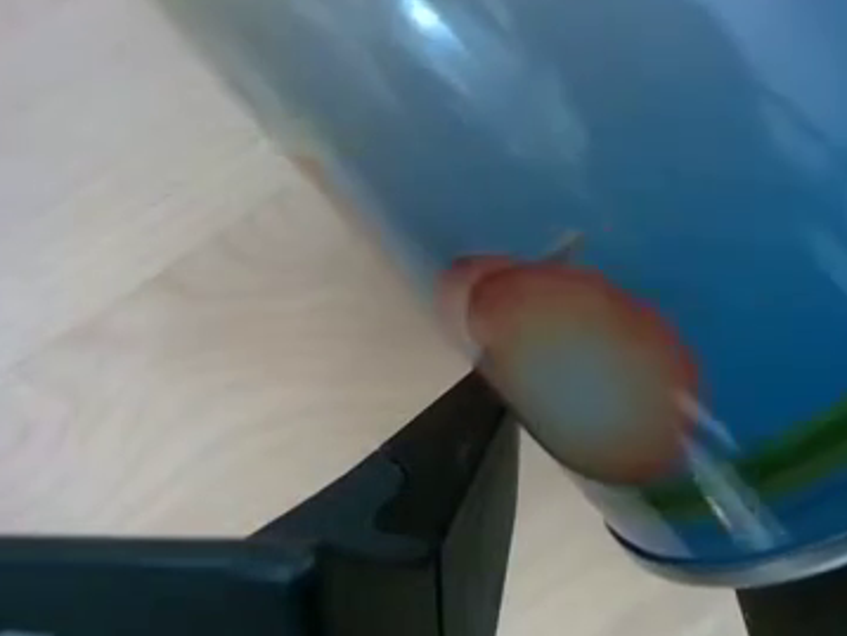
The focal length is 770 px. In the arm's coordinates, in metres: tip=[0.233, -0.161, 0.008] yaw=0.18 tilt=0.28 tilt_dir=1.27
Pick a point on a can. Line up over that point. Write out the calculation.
Can: at (670, 124)
Spot straight below the gripper: (605, 382)
Offset right in the picture ≈ -0.006 m (measured in the arm's xy plane; from this camera angle, the point appears right of the landing spot)
Offset up in the picture ≈ 0.034 m
Picture right, in the arm's axes = (cos(yaw), sin(yaw)) = (cos(0.18), sin(0.18)) = (0.984, 0.179)
Picture up, in the arm's axes = (-sin(yaw), cos(yaw)) = (-0.179, 0.984)
Move = offset right × picture right + offset up × picture up = -0.006 × (0.984, 0.179) + 0.034 × (-0.179, 0.984) = (-0.012, 0.032) m
Target = tip + move = (0.233, -0.161) + (-0.012, 0.032) = (0.221, -0.129) m
Length of the move = √((-0.012)² + 0.032²) = 0.034 m
Lined up before the move (within 0.02 m)? 0.034 ≥ 0.02, so no
